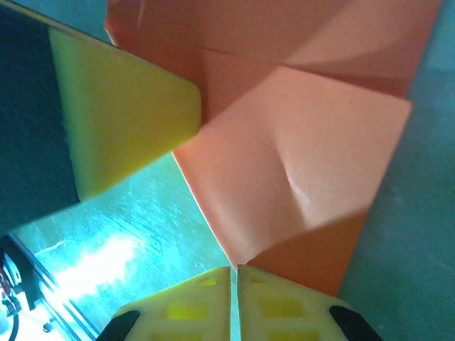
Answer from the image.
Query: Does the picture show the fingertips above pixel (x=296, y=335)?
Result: yes
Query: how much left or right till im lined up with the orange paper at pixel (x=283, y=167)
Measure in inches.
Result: 0.5in right
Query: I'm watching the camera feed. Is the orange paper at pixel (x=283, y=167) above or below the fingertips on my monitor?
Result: above
